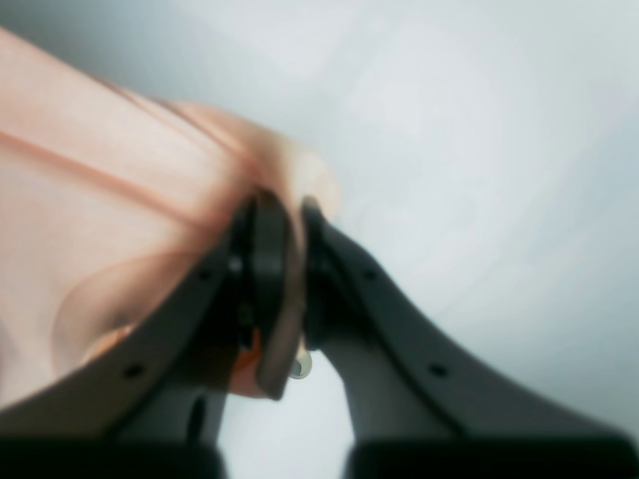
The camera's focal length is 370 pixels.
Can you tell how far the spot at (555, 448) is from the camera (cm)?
4.0 centimeters

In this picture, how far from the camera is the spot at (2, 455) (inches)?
1.4 inches

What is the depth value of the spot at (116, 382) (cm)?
5.2 centimeters

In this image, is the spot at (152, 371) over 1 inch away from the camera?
yes

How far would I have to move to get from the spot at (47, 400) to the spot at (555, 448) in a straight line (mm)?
63 millimeters

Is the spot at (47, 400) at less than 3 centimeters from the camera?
no

